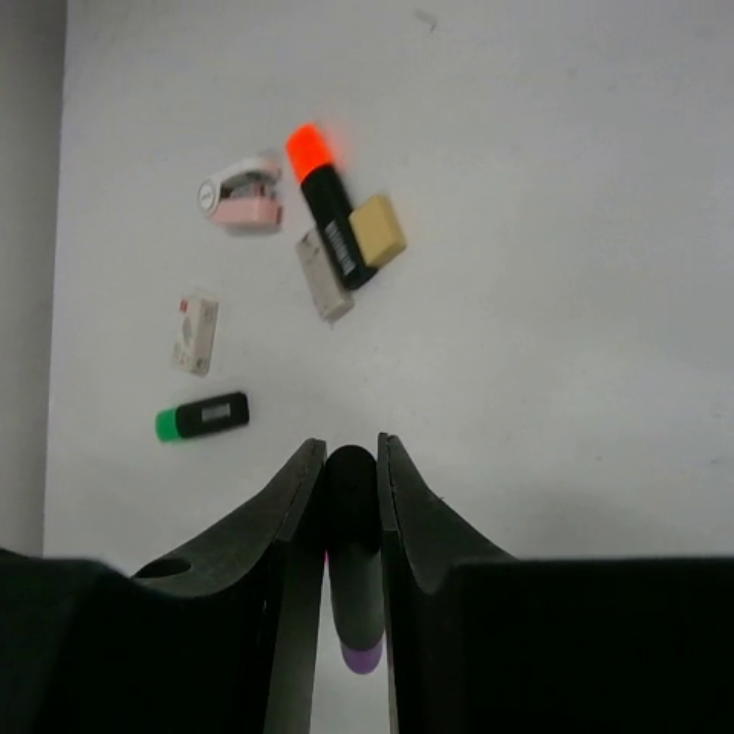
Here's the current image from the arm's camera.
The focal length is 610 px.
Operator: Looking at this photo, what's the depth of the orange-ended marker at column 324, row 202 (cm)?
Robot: Roughly 34.7cm
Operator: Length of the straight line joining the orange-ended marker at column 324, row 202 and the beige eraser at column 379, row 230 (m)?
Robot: Roughly 0.045m
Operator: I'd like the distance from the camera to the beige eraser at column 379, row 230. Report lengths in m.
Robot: Roughly 0.323m
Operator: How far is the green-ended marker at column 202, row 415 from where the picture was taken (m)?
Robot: Roughly 0.436m
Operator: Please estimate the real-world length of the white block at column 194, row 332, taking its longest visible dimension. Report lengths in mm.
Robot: Roughly 57mm
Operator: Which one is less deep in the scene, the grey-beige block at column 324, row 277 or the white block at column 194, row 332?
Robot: The grey-beige block
